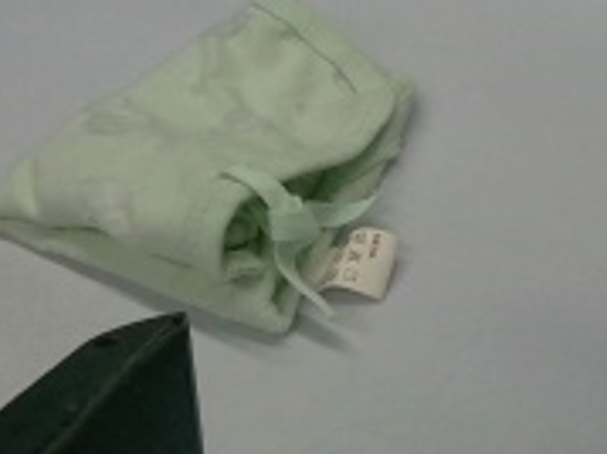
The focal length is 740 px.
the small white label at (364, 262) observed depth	0.201 metres
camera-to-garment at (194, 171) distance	0.201 metres
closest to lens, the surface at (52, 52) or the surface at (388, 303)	the surface at (388, 303)
